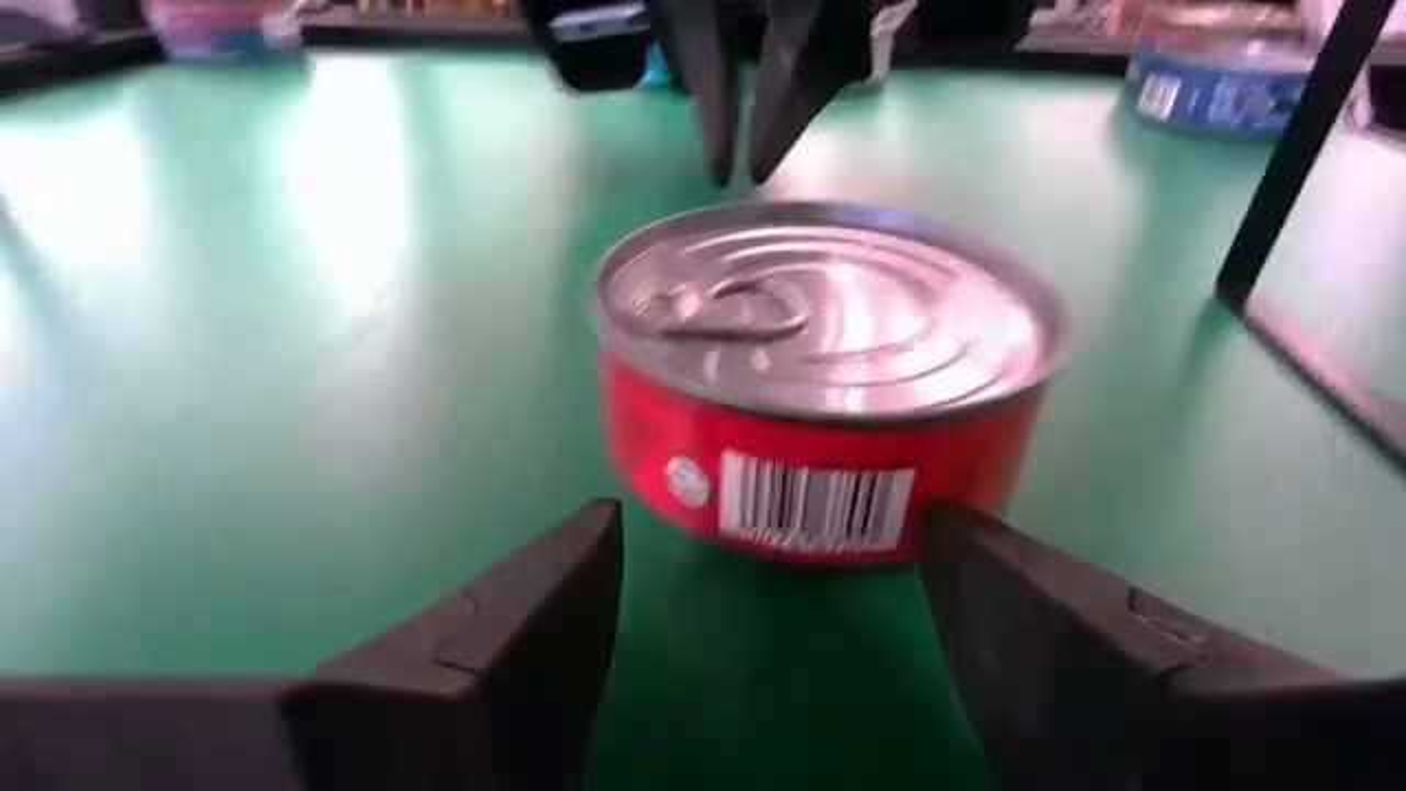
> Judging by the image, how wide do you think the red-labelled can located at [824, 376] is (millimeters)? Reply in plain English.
Approximately 67 mm.
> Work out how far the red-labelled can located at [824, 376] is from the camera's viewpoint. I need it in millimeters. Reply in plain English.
The camera is 103 mm from the red-labelled can located at [824, 376].
